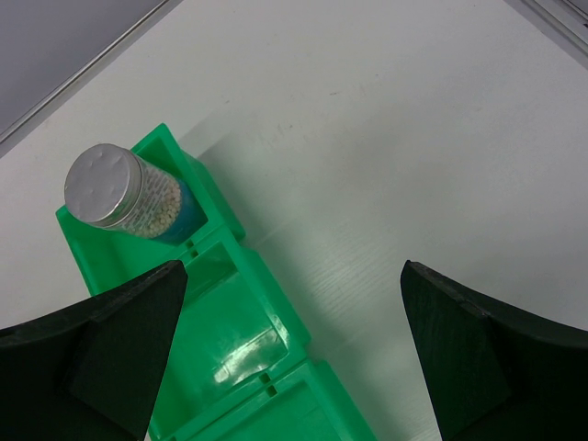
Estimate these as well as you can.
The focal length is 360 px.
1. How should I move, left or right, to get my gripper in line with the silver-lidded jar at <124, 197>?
left
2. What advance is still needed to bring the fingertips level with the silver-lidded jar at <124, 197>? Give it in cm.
8.4 centimetres
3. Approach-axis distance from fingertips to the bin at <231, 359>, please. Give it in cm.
4.3 centimetres
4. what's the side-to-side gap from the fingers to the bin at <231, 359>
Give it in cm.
left: 5.8 centimetres
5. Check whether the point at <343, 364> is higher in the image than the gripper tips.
no
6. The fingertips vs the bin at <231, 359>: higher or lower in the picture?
higher
